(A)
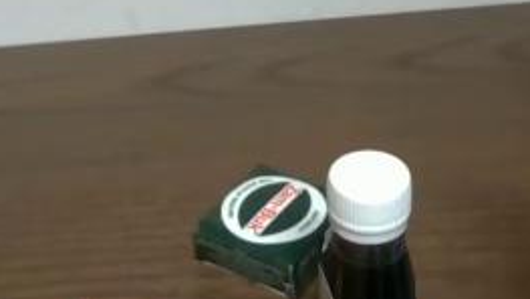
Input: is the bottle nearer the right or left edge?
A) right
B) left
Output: A
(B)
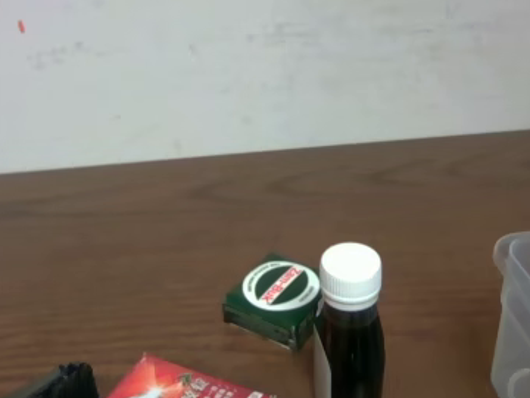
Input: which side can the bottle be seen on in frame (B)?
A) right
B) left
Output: A
